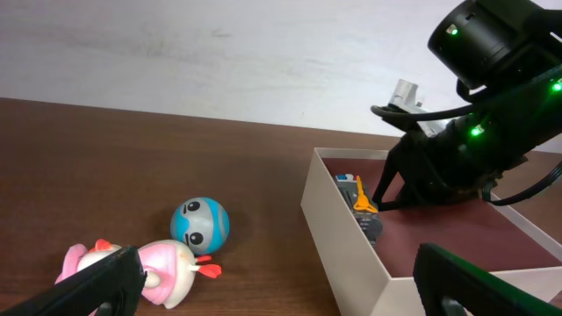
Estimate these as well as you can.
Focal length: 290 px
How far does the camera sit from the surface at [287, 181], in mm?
449 millimeters or so.

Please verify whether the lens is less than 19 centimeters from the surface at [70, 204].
no

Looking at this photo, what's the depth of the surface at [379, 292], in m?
Maybe 0.214 meters.

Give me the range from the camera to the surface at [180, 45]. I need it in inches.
The depth is 21.0 inches.

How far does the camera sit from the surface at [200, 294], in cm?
Estimated at 26.4 centimeters.

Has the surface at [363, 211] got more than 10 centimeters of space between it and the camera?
yes

